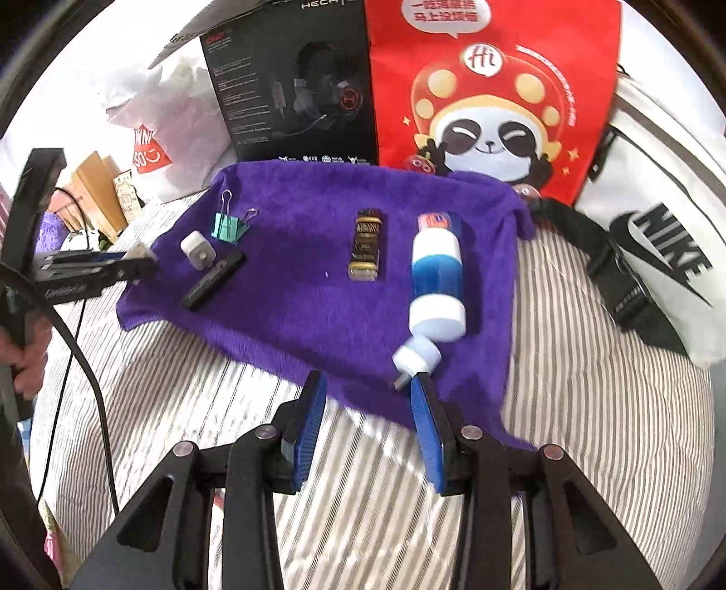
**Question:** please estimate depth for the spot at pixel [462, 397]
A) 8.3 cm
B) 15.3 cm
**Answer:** B) 15.3 cm

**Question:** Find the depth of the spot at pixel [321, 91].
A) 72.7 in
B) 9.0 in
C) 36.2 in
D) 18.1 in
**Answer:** B) 9.0 in

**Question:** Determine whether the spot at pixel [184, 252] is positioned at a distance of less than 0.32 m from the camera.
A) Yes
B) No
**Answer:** A) Yes

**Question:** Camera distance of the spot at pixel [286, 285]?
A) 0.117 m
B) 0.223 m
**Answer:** B) 0.223 m

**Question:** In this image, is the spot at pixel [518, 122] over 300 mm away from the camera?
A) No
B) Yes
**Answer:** A) No

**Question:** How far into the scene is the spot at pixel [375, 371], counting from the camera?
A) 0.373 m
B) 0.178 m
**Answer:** B) 0.178 m

